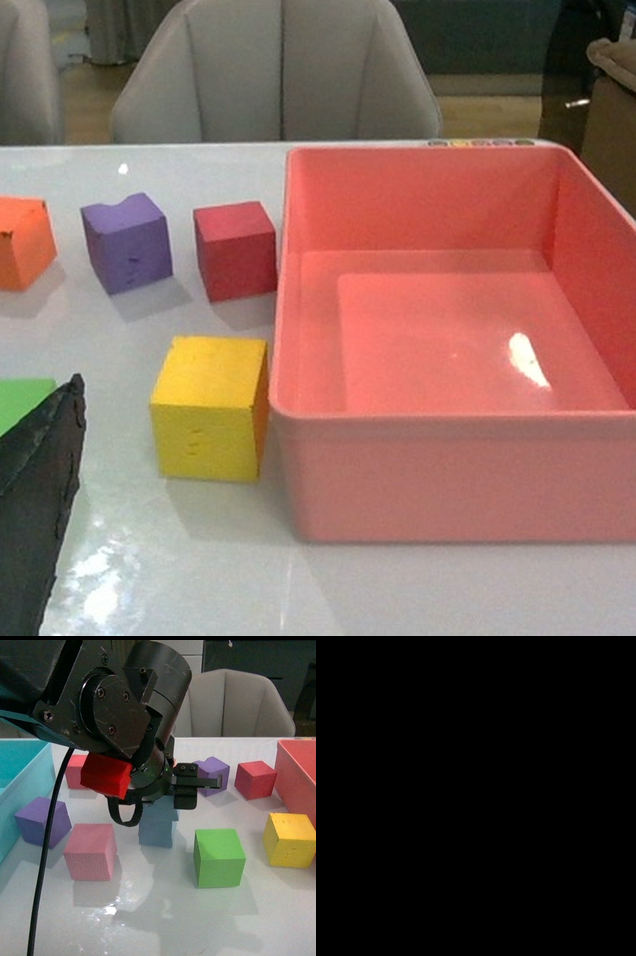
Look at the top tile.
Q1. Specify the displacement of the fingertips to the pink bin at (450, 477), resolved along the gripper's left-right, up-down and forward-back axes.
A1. right 2.9 inches, down 7.8 inches, forward 6.0 inches

